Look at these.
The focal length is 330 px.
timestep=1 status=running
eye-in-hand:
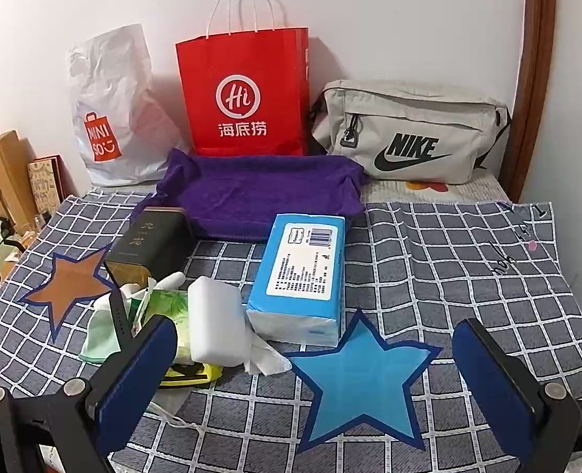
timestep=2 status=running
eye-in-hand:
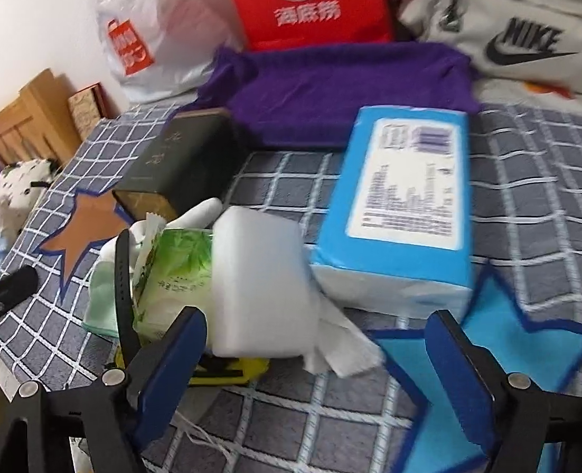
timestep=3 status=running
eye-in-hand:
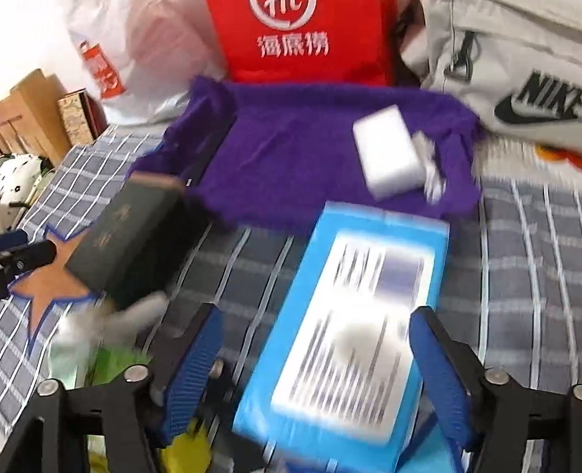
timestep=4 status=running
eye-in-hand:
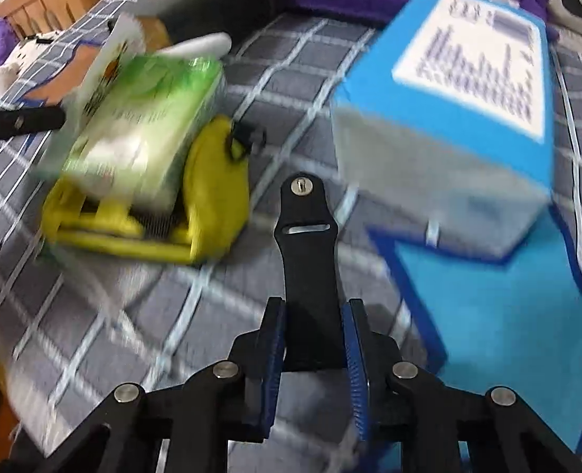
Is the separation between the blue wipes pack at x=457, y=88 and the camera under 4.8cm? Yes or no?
No
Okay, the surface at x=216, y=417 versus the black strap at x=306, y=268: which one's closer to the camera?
surface at x=216, y=417
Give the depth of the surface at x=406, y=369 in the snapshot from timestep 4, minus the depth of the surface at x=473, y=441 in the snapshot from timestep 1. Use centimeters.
-15
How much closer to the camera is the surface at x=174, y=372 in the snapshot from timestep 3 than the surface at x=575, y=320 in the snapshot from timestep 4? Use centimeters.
3
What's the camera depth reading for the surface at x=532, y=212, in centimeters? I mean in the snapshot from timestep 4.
10
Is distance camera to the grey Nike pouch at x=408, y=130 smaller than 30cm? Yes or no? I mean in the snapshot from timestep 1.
No
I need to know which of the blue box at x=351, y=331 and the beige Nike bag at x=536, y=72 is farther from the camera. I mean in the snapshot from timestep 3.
beige Nike bag
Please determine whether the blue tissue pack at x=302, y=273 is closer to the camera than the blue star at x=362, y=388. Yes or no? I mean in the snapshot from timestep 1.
No
